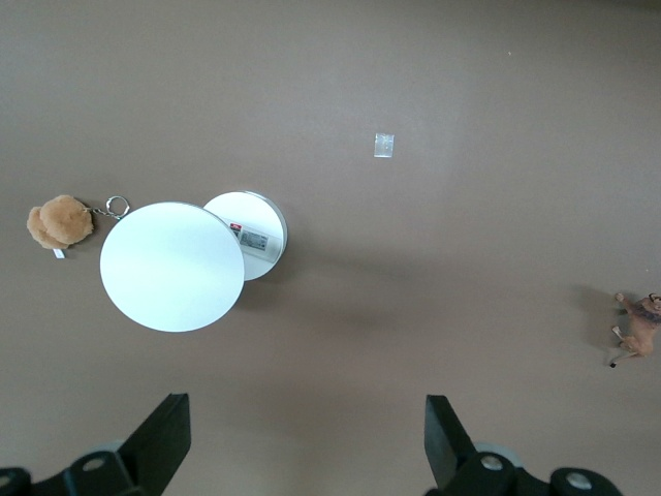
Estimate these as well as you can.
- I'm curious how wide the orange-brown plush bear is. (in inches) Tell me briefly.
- From the image, the width of the orange-brown plush bear is estimated at 3.0 in.
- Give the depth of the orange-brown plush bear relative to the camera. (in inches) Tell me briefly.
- From where the picture was taken, the orange-brown plush bear is about 20.0 in away.
